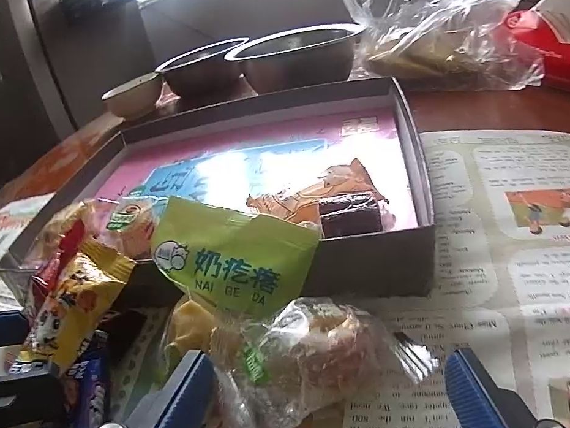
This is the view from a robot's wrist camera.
Operator: Would you say the green packet is farther from the viewer than the red tissue box located at (558, 53), or closer to the viewer?
Robot: closer
Operator: From the camera's view, to reach the green packet, which way must the red tissue box located at (558, 53) travel horizontally?
Robot: left
Operator: The green packet narrower than 80 mm?
Robot: Yes.
Operator: Relative to the photo, should the red tissue box located at (558, 53) be pushed down or up so it arrives at the green packet?
Robot: down
